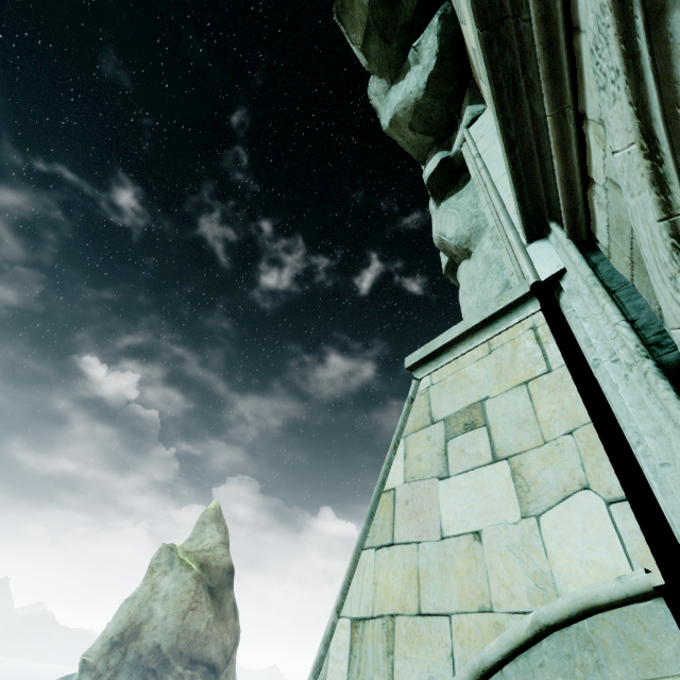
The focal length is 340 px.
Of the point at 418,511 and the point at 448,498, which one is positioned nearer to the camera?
the point at 448,498

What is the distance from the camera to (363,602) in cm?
246

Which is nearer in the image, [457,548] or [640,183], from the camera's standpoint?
[640,183]

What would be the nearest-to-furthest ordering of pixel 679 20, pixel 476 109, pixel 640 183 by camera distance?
pixel 679 20 → pixel 640 183 → pixel 476 109

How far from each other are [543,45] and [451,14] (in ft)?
17.7

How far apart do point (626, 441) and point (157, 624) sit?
44.3 metres

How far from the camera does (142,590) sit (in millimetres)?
34344

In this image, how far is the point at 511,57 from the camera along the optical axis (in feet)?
6.66

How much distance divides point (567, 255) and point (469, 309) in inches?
120

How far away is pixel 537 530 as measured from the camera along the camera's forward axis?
179 cm

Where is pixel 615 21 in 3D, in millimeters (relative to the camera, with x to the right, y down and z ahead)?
(910, -1050, 1122)

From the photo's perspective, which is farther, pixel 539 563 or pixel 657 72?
pixel 539 563

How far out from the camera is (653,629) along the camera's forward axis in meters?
1.27

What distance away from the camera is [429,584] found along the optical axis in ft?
6.96

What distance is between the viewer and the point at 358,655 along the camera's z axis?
227 centimetres

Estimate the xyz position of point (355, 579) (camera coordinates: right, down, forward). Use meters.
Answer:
(0.12, 1.86, 2.63)

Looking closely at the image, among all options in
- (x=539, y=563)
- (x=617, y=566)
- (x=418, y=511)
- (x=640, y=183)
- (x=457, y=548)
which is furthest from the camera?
(x=418, y=511)

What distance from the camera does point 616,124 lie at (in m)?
1.38

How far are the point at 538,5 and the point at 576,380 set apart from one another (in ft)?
8.02

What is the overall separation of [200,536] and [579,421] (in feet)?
160

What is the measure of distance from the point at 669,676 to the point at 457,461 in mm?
1315

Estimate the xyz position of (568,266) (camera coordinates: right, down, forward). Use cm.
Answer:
(158, -51, 234)

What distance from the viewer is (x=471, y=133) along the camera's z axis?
207 inches
